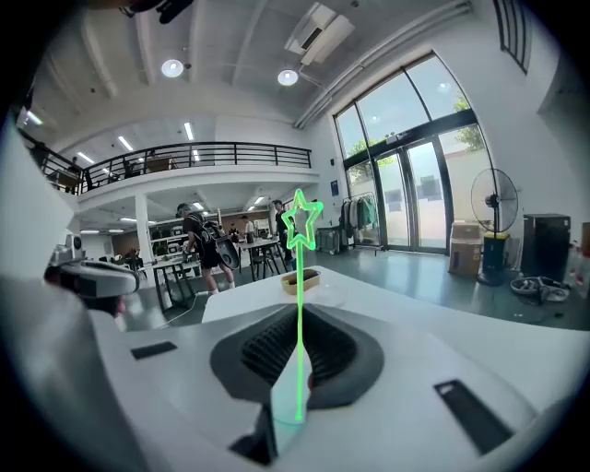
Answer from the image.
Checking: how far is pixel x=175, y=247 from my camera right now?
10.1 ft

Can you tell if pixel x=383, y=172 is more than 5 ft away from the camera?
yes

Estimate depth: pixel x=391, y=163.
9.6 ft

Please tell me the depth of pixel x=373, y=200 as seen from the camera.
11.1 ft

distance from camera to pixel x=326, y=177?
15.0 ft

